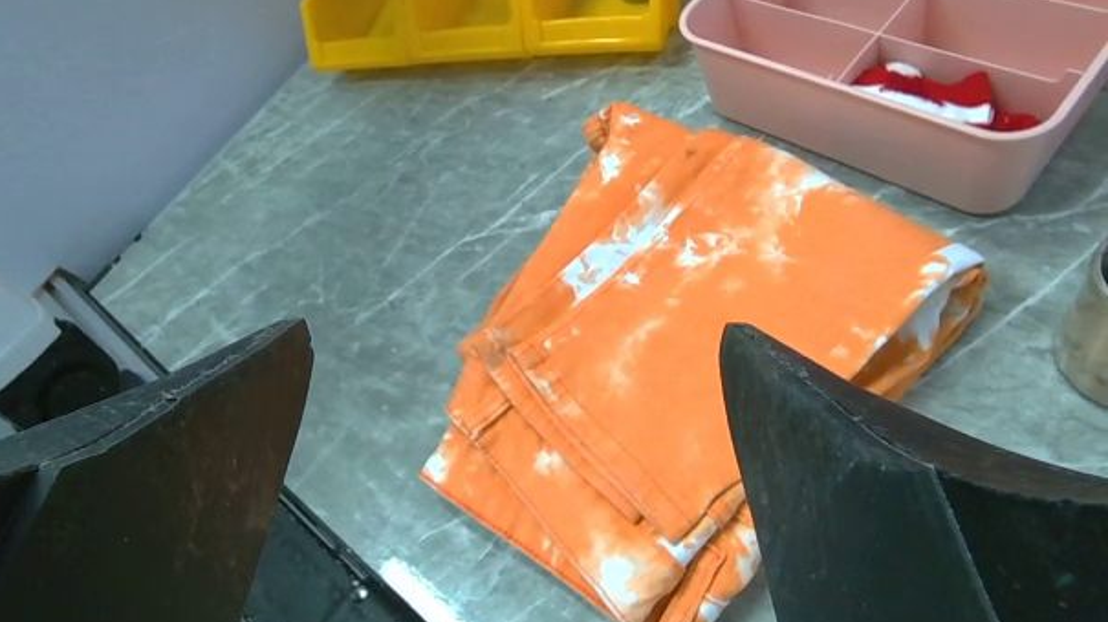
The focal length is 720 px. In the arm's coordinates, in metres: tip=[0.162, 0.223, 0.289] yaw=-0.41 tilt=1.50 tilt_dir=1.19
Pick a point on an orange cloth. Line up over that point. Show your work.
Orange cloth: at (588, 447)
Spot straight below the gripper: (715, 577)
Error right in the picture ~ -0.060 m
Error up in the picture ~ 0.071 m
Picture right, in the arm's axes = (cos(yaw), sin(yaw)) = (cos(-0.41), sin(-0.41)) = (0.917, -0.399)
Picture up, in the arm's axes = (-sin(yaw), cos(yaw)) = (0.399, 0.917)
Move = error right * picture right + error up * picture up = -0.060 * (0.917, -0.399) + 0.071 * (0.399, 0.917) = (-0.027, 0.089) m
Goal = tip + move = (0.162, 0.223) + (-0.027, 0.089) = (0.135, 0.312) m
Length of the move = sqrt((-0.027)**2 + 0.089**2) = 0.093 m
Lined up already (within 0.02 m)? 0.093 >= 0.02, so no
